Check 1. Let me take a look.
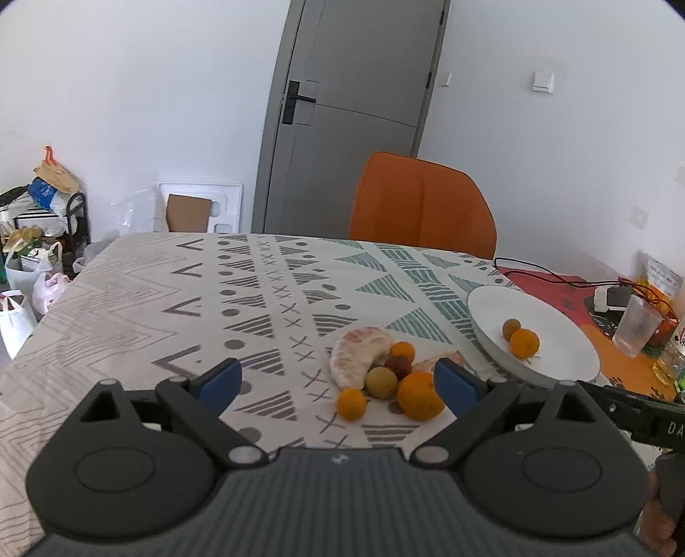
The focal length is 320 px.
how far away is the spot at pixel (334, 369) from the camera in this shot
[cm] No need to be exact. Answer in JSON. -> {"answer_cm": 26}
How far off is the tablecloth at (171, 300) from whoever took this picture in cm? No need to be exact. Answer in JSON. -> {"answer_cm": 31}
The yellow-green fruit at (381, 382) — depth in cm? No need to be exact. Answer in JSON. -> {"answer_cm": 25}
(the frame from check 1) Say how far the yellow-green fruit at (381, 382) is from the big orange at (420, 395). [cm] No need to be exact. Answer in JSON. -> {"answer_cm": 4}
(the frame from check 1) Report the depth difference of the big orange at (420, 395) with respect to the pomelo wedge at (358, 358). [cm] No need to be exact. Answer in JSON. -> {"answer_cm": -5}
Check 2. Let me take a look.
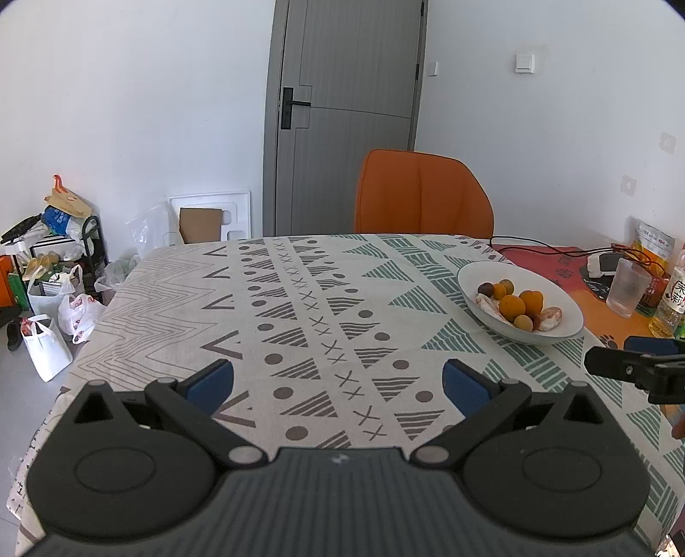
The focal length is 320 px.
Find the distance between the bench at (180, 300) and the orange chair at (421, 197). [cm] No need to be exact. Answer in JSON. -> {"answer_cm": 77}
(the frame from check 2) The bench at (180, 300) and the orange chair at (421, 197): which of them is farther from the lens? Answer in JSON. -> {"answer": "orange chair"}
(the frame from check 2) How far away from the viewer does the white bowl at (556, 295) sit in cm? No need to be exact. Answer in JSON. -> {"answer_cm": 43}
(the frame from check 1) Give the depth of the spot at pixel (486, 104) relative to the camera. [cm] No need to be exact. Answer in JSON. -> {"answer_cm": 117}
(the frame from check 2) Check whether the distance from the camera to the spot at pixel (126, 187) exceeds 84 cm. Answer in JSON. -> {"answer": true}
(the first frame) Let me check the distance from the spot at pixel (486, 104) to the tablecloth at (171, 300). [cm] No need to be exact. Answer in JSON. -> {"answer_cm": 147}
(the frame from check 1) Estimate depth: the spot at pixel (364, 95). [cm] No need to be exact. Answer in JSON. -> {"answer_cm": 149}
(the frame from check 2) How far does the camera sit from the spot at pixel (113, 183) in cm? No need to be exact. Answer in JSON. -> {"answer_cm": 138}
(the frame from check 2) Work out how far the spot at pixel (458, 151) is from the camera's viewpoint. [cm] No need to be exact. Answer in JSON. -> {"answer_cm": 139}
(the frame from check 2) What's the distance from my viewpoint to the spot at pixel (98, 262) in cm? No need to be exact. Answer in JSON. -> {"answer_cm": 144}
